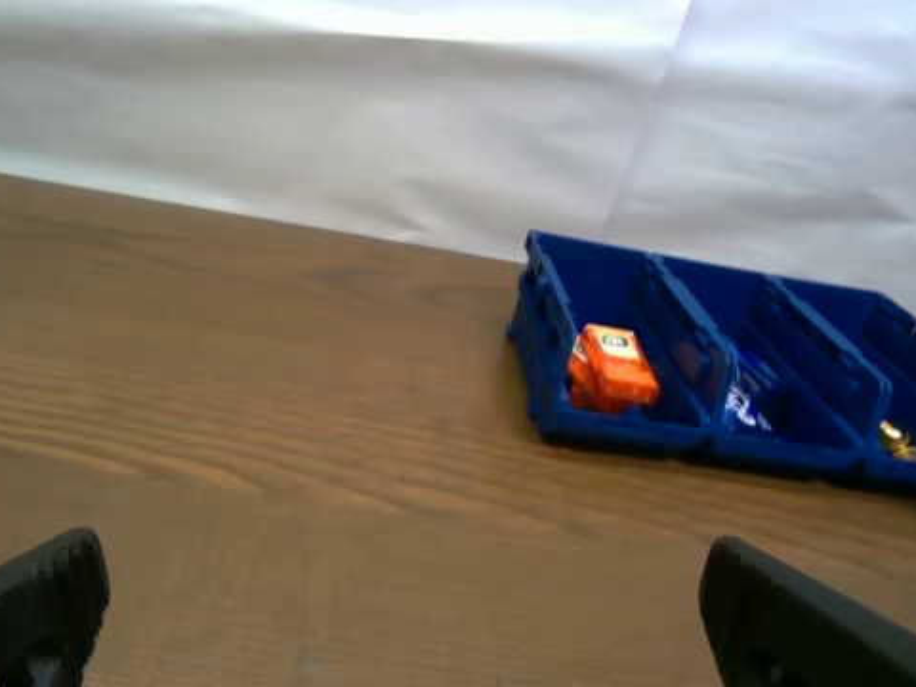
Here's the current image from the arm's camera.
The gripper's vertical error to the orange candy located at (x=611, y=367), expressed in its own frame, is 11 cm down.
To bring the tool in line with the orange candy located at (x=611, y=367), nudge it right.
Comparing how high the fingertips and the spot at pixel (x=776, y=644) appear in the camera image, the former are higher.
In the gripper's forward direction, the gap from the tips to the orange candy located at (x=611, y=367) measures 28 cm.
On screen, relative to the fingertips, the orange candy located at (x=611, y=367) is higher.
